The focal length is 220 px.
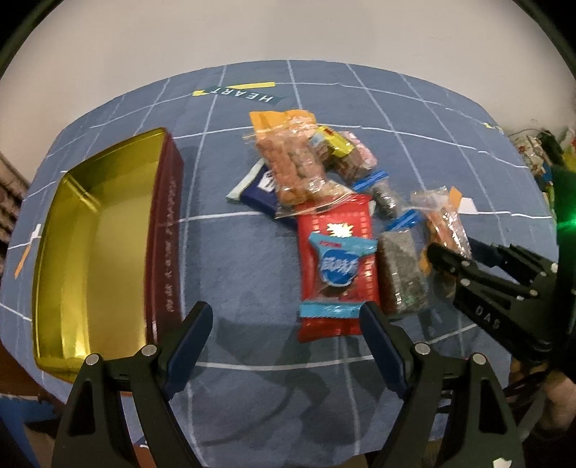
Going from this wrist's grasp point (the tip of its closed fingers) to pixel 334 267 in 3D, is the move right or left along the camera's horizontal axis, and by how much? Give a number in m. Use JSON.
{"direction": "right", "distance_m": 0.028}

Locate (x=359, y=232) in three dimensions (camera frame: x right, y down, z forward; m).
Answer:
(0.053, -0.009, 0.155)

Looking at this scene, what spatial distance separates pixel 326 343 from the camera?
150 millimetres

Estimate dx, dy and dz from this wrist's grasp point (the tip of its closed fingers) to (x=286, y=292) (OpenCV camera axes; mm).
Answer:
(0, 1, 34)

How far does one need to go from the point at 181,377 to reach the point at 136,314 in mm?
130

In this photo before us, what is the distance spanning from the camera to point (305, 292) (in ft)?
0.50

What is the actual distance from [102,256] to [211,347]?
0.15 meters

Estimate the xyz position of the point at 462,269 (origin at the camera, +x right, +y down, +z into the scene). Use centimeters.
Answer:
(12.2, 1.7, 11.8)

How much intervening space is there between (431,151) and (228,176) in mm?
264

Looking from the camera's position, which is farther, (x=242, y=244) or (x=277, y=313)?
(x=242, y=244)

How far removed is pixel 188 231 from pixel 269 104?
208 millimetres

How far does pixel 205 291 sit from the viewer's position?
0.16 meters

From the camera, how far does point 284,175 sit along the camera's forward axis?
162 mm

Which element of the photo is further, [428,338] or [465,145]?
[465,145]

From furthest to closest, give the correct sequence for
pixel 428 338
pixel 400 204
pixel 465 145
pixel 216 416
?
pixel 465 145
pixel 400 204
pixel 428 338
pixel 216 416

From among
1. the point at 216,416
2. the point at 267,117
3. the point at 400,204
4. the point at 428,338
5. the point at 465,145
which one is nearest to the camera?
the point at 216,416

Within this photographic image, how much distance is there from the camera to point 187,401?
127 millimetres

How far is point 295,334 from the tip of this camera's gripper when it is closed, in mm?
38

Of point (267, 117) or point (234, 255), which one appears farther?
point (267, 117)

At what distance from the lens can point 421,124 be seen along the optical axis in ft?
0.85

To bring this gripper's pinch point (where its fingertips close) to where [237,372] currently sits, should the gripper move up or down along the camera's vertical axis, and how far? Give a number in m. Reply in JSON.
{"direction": "down", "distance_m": 0.058}

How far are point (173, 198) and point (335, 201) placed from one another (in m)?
0.14

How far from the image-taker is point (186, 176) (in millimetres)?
211

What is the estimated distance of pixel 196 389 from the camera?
5.21 inches

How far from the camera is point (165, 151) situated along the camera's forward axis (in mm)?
165

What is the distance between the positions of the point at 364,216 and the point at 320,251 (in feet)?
0.17

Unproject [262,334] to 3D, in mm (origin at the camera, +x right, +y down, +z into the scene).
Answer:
(-18, 66, 152)
